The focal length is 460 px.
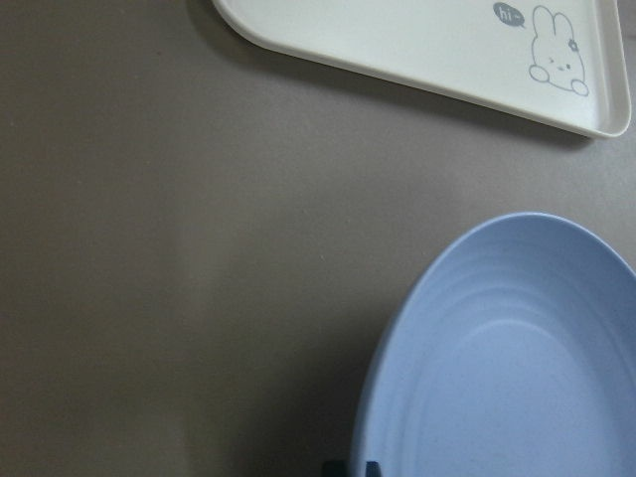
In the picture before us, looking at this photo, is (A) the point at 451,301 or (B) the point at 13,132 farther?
(A) the point at 451,301

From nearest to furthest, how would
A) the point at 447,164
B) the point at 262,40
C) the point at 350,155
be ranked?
the point at 262,40
the point at 350,155
the point at 447,164

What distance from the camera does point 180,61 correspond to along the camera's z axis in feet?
0.668

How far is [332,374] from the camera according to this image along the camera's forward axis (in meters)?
0.209

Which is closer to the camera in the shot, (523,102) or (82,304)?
(82,304)

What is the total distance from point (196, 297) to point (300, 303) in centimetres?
4.7

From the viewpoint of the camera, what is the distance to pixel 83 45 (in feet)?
0.615

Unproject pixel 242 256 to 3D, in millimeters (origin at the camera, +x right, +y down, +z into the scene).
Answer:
(-33, 7, 201)

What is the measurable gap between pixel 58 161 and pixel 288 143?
9.7cm

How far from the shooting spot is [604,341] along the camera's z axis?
240 millimetres

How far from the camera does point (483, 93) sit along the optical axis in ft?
0.930

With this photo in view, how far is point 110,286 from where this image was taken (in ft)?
0.579

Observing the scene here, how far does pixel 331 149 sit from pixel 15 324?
0.152m

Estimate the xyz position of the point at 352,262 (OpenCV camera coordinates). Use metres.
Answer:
(0.016, 0.011, 0.225)

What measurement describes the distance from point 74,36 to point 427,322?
0.187 meters

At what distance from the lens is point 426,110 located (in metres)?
0.262

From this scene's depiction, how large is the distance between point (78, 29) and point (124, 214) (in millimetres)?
79

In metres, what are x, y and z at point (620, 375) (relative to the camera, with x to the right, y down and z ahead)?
(0.157, 0.070, 0.240)

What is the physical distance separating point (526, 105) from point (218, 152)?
0.208 m

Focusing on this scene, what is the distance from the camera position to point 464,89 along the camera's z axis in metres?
0.267

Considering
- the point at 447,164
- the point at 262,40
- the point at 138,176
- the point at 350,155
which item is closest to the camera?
the point at 138,176

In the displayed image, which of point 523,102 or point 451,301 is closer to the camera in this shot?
point 451,301

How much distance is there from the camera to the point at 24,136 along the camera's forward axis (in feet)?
0.566
